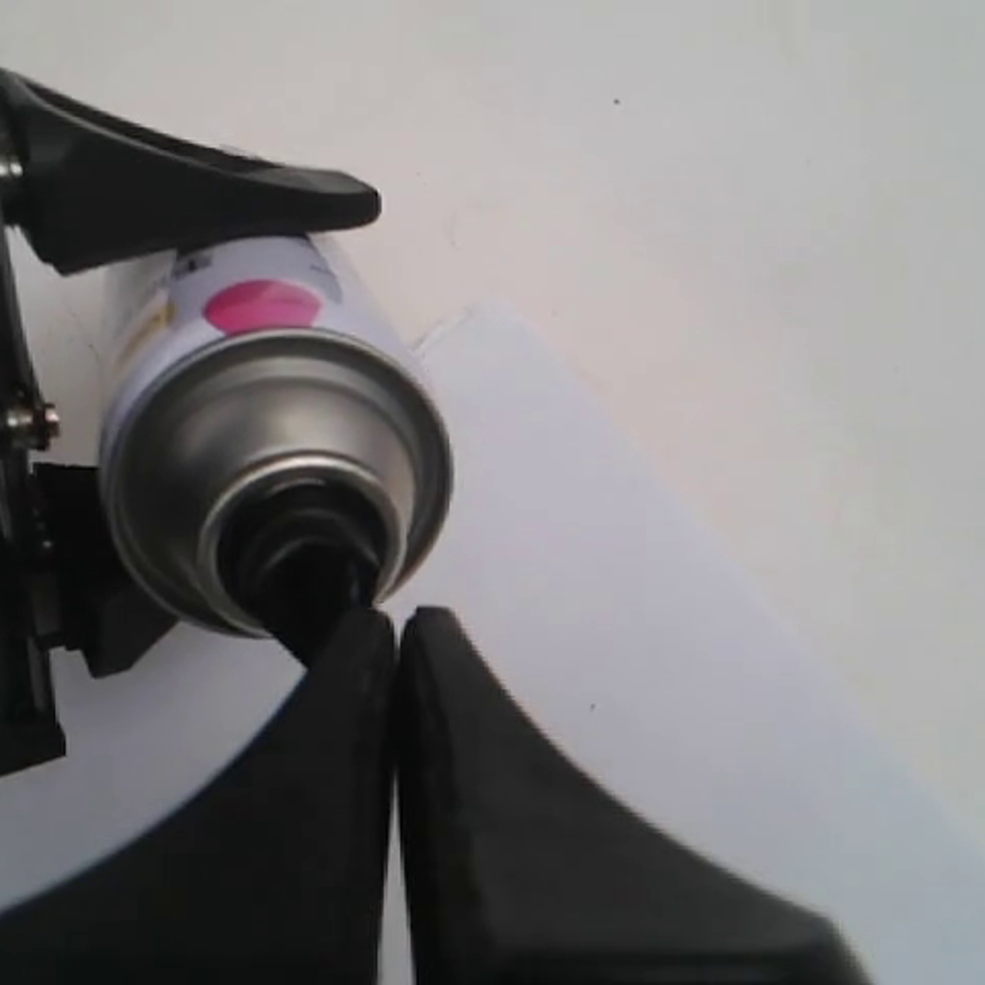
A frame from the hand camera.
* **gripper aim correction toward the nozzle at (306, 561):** left 1.2 cm and up 1.0 cm
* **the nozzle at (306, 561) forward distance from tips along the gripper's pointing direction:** 2.7 cm
